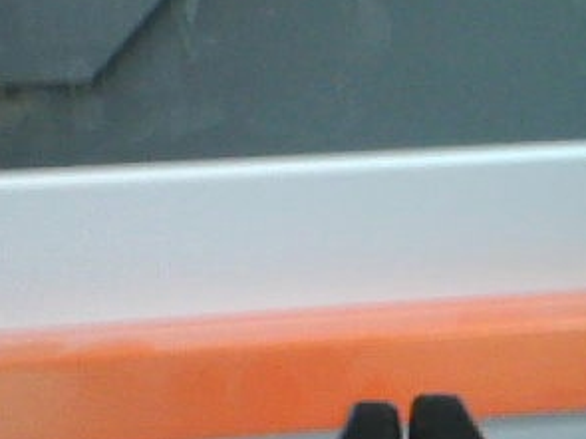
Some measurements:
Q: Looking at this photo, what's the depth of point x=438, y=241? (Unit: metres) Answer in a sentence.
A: The camera is separated from point x=438, y=241 by 0.236 m.
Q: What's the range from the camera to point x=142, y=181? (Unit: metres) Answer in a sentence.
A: The distance between the lens and point x=142, y=181 is 0.233 m.
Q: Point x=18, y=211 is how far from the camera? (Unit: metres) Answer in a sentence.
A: The scene depth at point x=18, y=211 is 0.234 m.
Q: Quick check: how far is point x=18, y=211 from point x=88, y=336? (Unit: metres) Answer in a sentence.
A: As the crow flies, point x=18, y=211 to point x=88, y=336 is 0.033 m.
